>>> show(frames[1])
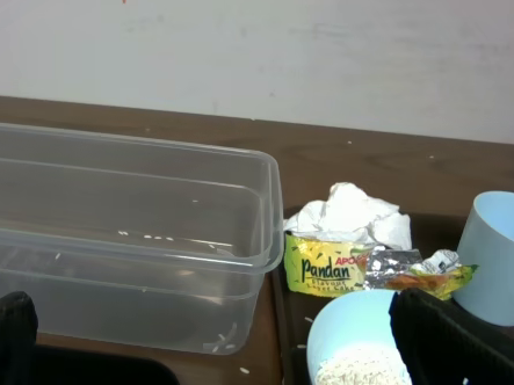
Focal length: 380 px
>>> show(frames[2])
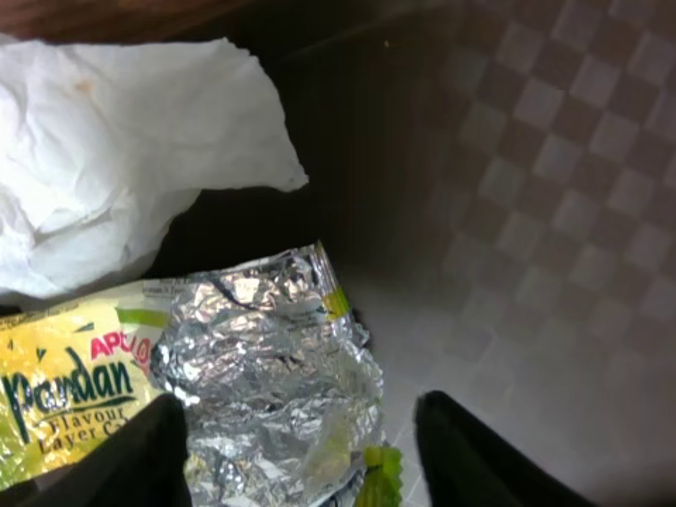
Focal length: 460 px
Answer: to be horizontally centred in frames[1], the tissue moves left.
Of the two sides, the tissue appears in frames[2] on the left.
